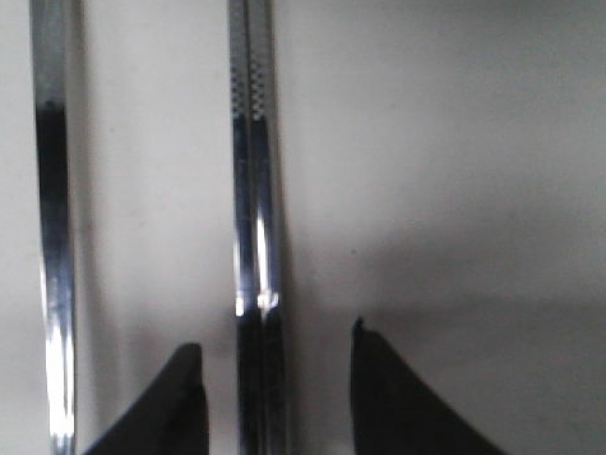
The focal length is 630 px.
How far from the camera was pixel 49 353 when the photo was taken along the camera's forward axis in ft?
0.451

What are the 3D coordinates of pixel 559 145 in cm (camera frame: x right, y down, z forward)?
(5.0, -1.6, 12.7)

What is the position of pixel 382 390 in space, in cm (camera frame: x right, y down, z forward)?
(1.1, 2.4, 9.3)

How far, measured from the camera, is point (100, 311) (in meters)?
0.137

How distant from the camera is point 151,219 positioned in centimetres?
13.5

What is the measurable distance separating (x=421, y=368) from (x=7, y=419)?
9.2cm

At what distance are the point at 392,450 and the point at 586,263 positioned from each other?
0.216 ft

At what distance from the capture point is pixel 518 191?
129 mm

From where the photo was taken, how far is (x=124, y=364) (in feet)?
0.452

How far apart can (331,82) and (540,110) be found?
0.042 meters

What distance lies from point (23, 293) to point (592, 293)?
12.0 cm

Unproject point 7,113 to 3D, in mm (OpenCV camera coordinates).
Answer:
(-65, -25, 135)

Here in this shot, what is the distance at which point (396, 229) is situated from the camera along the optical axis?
0.131 meters

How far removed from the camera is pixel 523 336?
0.430ft

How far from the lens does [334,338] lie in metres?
0.134

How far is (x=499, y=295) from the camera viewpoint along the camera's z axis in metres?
0.131

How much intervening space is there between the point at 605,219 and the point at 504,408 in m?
0.043

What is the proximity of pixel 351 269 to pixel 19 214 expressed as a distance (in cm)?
7.4
